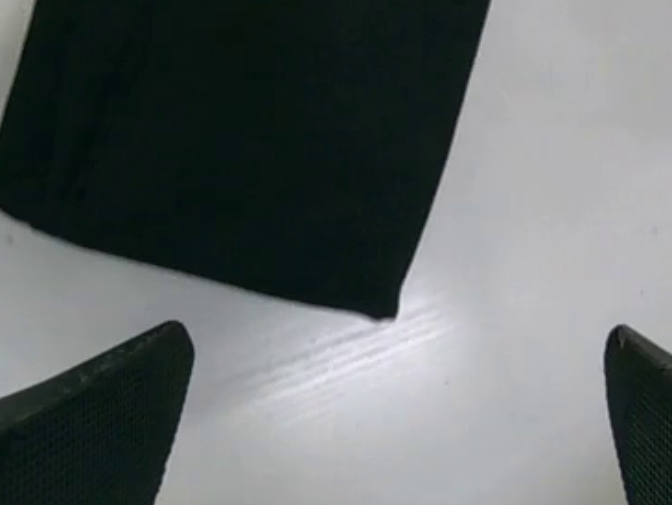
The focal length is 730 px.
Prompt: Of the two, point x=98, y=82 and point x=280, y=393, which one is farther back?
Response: point x=280, y=393

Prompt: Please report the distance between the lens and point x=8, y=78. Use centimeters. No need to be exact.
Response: 25 centimetres

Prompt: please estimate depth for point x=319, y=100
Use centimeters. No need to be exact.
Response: 30 centimetres

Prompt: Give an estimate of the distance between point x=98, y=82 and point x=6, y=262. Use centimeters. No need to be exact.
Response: 7 centimetres

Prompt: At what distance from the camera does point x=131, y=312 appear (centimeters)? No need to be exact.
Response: 28 centimetres

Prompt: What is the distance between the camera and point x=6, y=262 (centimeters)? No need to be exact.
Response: 26 centimetres

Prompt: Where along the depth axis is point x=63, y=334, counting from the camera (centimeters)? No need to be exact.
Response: 27 centimetres

